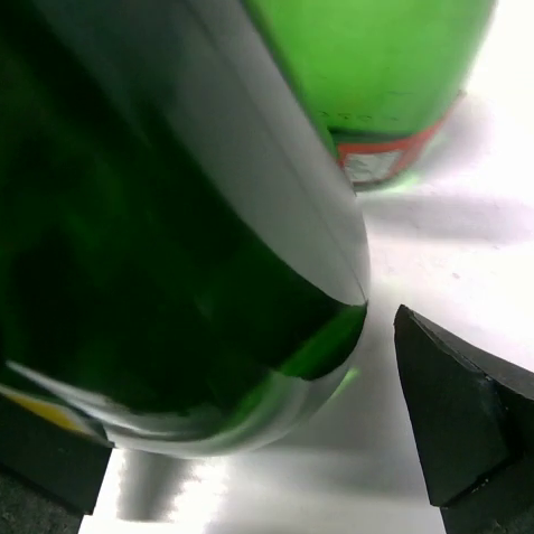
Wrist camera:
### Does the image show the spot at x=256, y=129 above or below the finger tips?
above

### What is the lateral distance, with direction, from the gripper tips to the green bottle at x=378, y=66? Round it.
right by 3 centimetres

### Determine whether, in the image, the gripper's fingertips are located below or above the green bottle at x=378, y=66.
below

